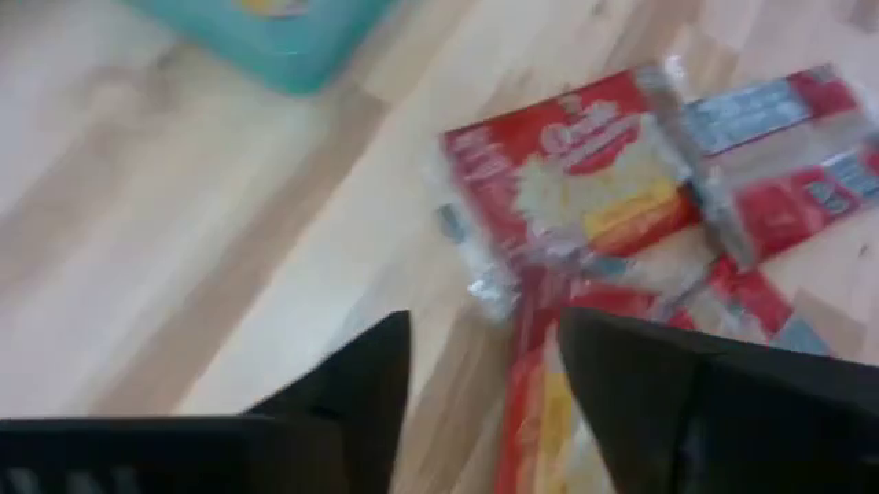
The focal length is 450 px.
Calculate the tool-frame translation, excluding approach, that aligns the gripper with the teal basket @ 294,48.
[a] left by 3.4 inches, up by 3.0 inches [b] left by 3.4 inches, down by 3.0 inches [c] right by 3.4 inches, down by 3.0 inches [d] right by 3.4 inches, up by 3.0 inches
a
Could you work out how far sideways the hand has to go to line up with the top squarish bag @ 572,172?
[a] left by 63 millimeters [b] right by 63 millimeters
b
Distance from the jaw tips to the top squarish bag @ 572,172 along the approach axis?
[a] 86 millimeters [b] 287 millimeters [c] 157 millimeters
c
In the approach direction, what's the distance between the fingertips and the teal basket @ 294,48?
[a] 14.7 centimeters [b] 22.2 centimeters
a
